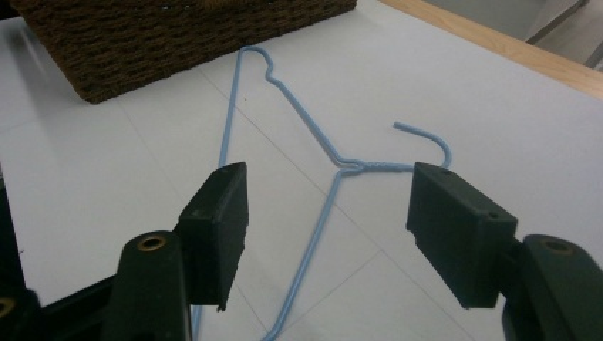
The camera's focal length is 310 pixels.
The range from the camera to the point at (x=148, y=262) is 6.1 cm.
The point at (x=287, y=63) sits 36.0 cm from the camera.
Of the pair the point at (x=400, y=98) and the point at (x=214, y=327), the one farther out is the point at (x=400, y=98).
The estimated depth of the point at (x=208, y=263) from the camera is 7.1 cm.
The point at (x=50, y=247) sits 21.7 cm from the camera.
The point at (x=585, y=145) appears at a camera distance of 27.6 cm.
The 3D distance between the point at (x=287, y=63) and the point at (x=208, y=263) comes to 32.4 cm.
The direct distance between the point at (x=400, y=98) and the point at (x=148, y=262) works out to 30.4 cm.
